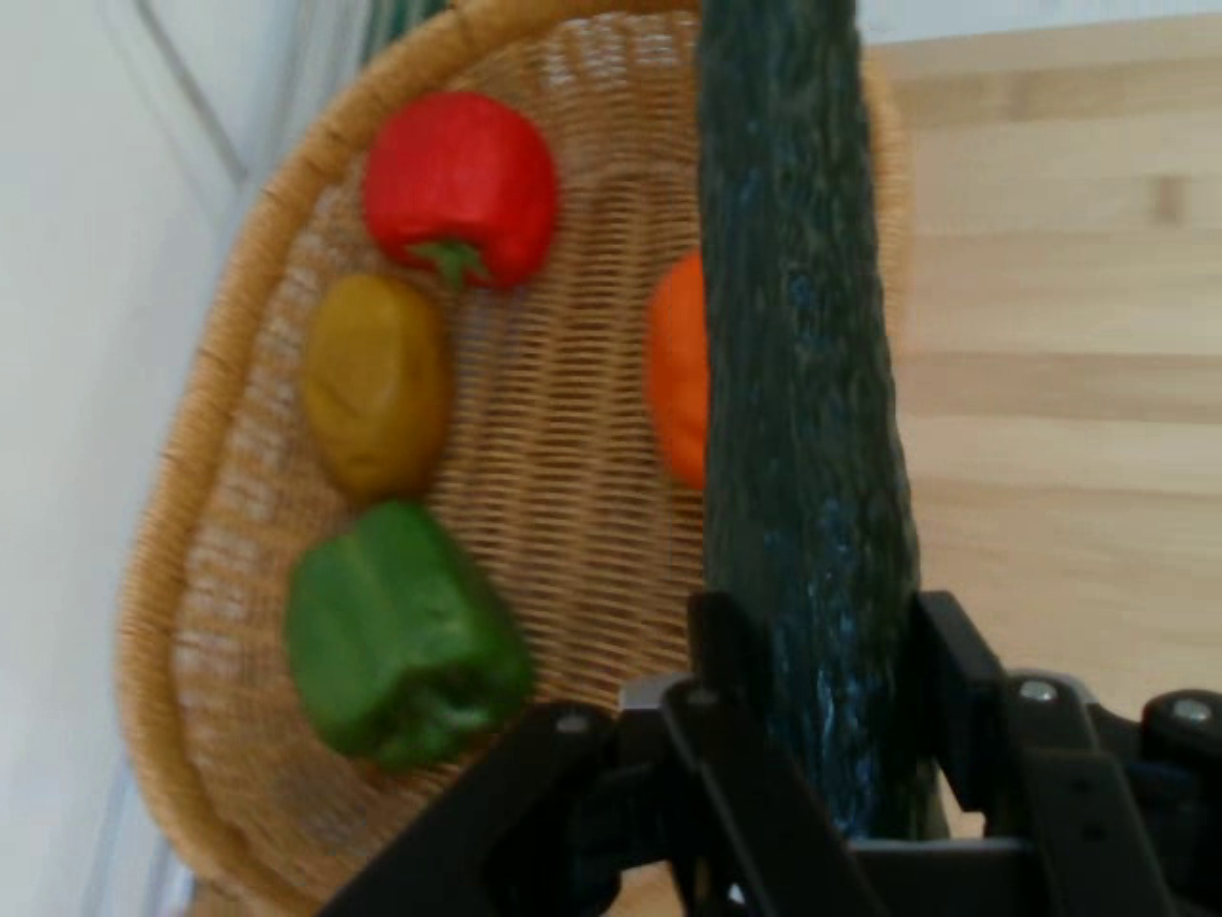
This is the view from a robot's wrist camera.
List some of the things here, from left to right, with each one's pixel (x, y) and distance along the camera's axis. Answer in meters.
green bell pepper: [401, 650], 0.362 m
red bell pepper: [461, 186], 0.431 m
wicker basket: [552, 478], 0.441 m

